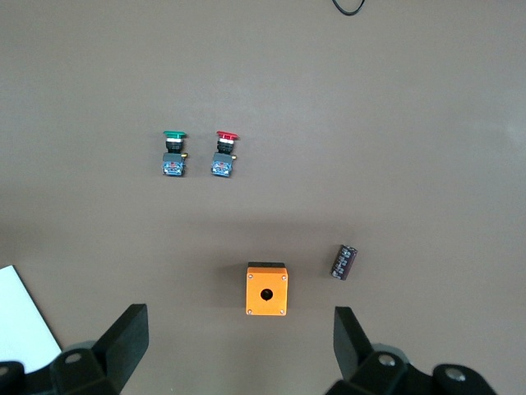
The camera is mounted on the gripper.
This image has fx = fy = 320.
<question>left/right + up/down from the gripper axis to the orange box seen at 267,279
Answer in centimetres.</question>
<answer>Right: 1.9cm; down: 12.7cm.</answer>
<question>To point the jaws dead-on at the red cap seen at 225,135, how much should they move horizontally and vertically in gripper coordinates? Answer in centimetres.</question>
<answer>Left: 5.5cm; up: 12.5cm.</answer>
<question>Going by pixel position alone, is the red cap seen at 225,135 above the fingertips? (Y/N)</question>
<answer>Y.</answer>
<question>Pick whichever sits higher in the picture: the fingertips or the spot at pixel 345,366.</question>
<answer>The fingertips.</answer>
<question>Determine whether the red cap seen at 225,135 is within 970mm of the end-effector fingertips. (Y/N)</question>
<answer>Y</answer>
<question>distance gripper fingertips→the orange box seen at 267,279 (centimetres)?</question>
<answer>40.5cm.</answer>
